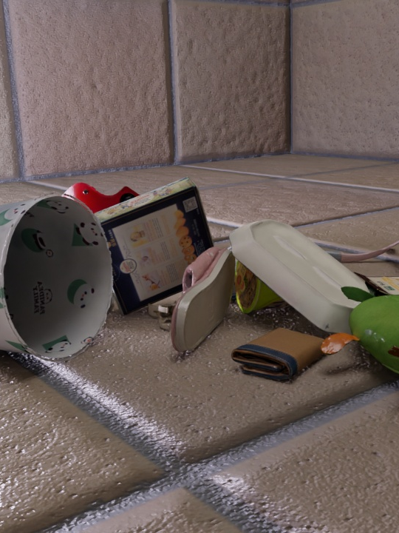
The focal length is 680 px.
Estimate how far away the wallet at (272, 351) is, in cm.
90.2
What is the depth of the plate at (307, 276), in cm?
105.0
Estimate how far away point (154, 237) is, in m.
1.073
